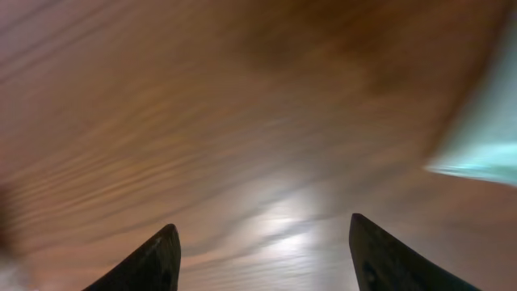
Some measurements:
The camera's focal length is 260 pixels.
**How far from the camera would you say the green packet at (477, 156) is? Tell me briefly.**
It's about 5.5 inches away.

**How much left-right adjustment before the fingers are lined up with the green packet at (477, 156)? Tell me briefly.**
My estimate is 4.7 inches right.

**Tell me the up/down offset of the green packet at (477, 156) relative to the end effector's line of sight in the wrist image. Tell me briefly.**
Move 0.3 inches up.

